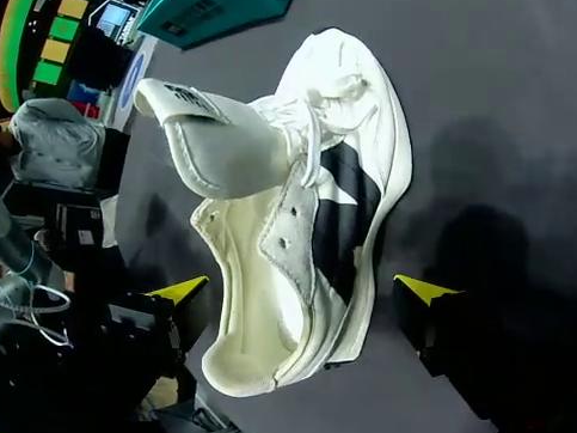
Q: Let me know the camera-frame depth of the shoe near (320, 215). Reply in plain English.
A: Its depth is about 13.2 cm.
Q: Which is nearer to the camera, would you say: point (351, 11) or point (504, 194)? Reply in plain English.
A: It's point (504, 194).
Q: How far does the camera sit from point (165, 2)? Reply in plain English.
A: Estimated at 26.2 cm.
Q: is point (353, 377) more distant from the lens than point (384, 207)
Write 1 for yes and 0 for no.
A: 1
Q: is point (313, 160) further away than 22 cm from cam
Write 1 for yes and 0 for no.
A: 0
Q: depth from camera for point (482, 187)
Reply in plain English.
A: 14.0 cm.
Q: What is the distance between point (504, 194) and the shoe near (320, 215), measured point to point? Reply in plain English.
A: Around 13.3 cm, point to point.
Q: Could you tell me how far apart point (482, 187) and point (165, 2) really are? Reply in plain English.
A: Looks like 48.3 cm.
